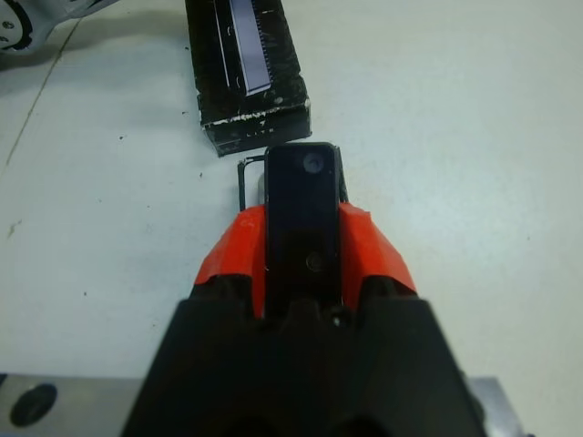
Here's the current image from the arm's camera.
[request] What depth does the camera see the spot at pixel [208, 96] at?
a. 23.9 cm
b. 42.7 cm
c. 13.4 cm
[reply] c
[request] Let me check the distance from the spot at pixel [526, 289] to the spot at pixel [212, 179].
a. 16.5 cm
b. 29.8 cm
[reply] a
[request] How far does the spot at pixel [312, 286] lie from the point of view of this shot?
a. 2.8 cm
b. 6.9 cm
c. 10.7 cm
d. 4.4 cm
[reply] c
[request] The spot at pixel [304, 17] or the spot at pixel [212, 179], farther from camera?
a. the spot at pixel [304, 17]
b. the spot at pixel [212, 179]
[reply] a
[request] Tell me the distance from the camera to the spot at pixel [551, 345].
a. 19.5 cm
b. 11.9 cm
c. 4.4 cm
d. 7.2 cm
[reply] b
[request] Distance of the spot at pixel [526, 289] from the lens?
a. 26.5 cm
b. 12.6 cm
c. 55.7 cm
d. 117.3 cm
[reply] b
